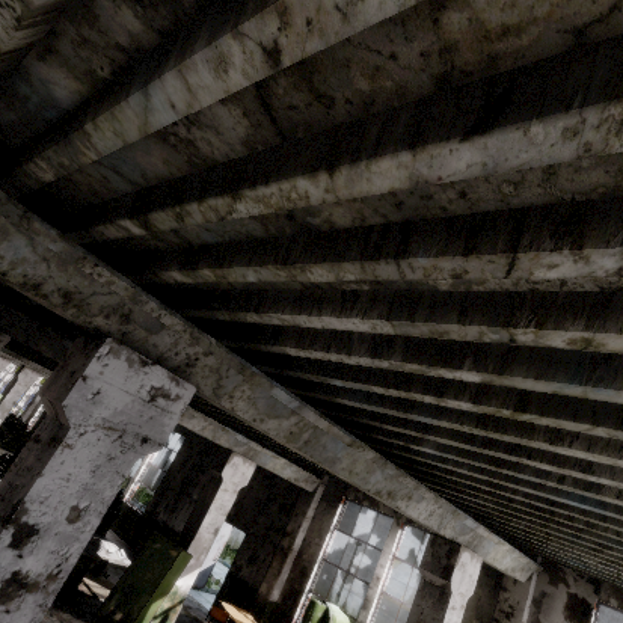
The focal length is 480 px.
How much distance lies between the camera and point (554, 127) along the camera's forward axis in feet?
3.81

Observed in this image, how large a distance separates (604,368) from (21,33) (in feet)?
9.36

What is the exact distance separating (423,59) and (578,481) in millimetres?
3848

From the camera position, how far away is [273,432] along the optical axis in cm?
474

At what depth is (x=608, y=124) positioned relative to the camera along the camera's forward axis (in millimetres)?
1088

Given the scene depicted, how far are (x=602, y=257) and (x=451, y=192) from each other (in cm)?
57

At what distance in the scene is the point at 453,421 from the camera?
3.80m

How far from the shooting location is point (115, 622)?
974 centimetres

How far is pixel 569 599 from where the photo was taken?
8.52m

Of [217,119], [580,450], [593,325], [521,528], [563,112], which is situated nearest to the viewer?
[563,112]

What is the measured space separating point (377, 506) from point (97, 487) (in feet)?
32.4

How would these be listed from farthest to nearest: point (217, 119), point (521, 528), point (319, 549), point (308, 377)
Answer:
point (319, 549) > point (521, 528) > point (308, 377) > point (217, 119)

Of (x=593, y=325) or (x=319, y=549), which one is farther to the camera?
(x=319, y=549)

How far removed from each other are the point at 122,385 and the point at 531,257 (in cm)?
302

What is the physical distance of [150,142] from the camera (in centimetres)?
246

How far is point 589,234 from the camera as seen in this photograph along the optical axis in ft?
4.85

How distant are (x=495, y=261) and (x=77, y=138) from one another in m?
2.00

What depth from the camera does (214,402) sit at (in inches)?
172

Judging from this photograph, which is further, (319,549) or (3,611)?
(319,549)

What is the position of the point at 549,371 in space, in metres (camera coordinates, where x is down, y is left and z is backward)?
(0.31, -1.24, -2.40)

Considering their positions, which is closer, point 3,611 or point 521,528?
point 3,611

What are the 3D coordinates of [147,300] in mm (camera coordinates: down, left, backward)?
(-80, 1196, -3690)

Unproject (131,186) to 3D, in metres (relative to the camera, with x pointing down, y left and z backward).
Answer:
(-0.75, 1.06, -3.00)
